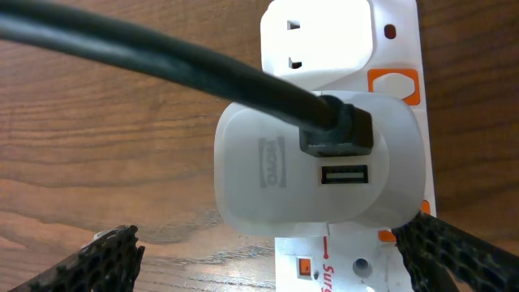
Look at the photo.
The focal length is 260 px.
From where this photo was taken, how far away is the power strip at (341,44)? A rough figure will do. Answer in a sentence. I'd say 0.11 m.
From where this photo was taken, how far away is the rounded white adapter at (293,194)? A rough figure will do. Answer in a sentence. I'd say 0.08 m.
how far is the power strip at (341,44) off the gripper centerline, left or right? A rough figure will do. Reply in plain English. 0.04 m right to line up with the power strip at (341,44).
For alignment with the rounded white adapter at (293,194), how should the TCP move across and up or down in its own frame? A rough figure will do. Tell me briefly. 0.01 m right and 0.02 m up, roughly.
Which way, up or down in its own camera frame, should the end effector shift to point directly at the power strip at (341,44)? Tell me briefly. Looks like up.
